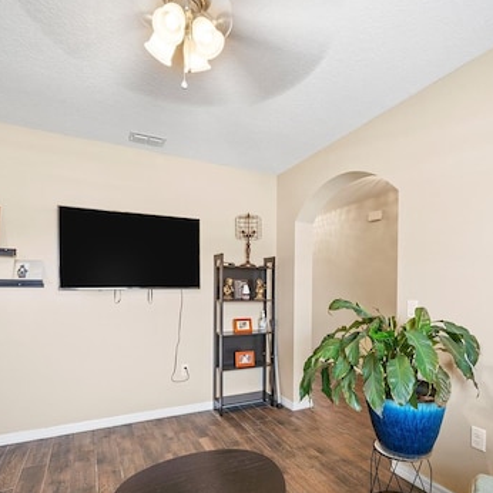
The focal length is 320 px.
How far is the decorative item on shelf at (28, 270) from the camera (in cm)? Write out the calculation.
Edge pixels: (14, 269), (44, 270)
Real size ≈ 24.8 cm
Size in the image = √((44 - 14)² + (270 - 269)²) = 30 px
Depth = focal length × real size / size in the image = 320 × 24.8 / 30 = 264.5 cm
